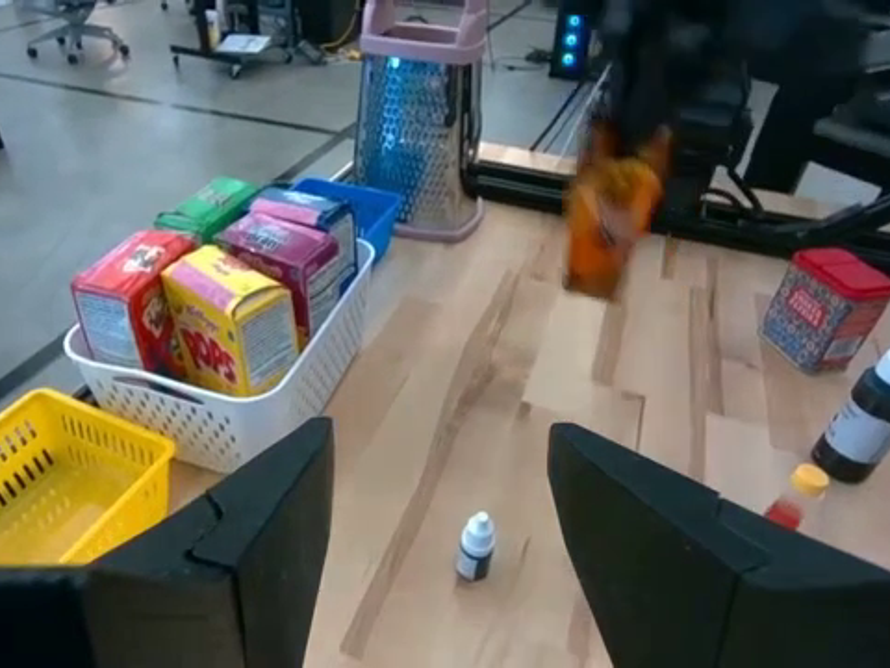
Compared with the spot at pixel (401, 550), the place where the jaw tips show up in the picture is higher.
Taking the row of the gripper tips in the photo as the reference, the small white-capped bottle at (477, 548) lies below it.
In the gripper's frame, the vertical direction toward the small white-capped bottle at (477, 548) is down.
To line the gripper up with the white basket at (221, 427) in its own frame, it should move 10.8 centimetres left and 11.2 centimetres down.
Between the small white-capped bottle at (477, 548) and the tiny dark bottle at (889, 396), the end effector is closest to the small white-capped bottle.
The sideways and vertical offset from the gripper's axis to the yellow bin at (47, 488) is 22.7 centimetres left and 16.2 centimetres down.
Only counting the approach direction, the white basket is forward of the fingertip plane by 21.4 centimetres.
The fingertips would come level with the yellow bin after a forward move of 22.6 centimetres.
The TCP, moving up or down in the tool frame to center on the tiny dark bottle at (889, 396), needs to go 9.9 centimetres down.
